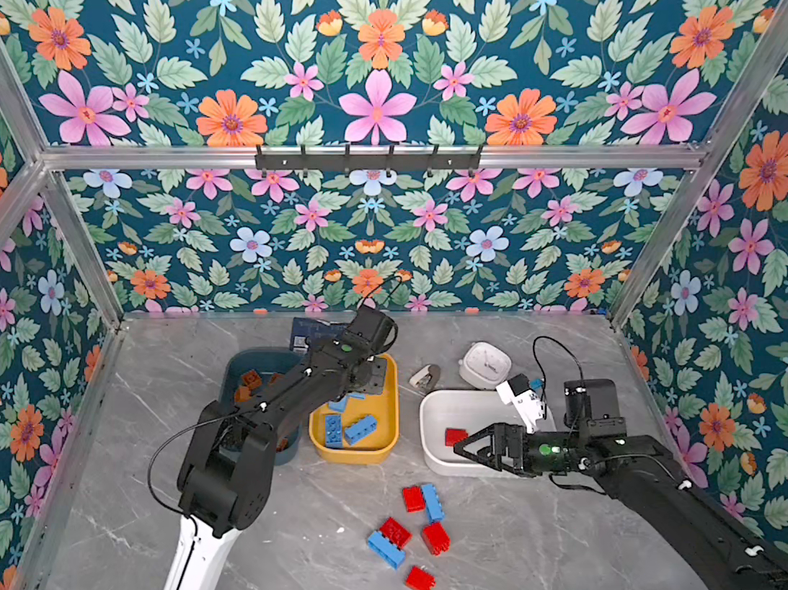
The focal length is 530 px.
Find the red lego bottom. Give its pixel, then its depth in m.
(417, 579), 0.853 m
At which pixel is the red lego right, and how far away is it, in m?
(432, 534), 0.881 m
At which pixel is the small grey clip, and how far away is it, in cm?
(425, 378), 108.7 cm
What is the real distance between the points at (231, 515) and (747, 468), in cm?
86.6
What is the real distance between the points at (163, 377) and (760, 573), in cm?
100.1
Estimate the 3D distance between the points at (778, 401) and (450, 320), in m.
0.60
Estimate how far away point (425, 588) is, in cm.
83.5
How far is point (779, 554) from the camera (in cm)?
46.0
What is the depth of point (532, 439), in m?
0.75
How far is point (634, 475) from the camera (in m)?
0.59
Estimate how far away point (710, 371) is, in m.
0.97
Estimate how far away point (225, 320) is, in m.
1.22
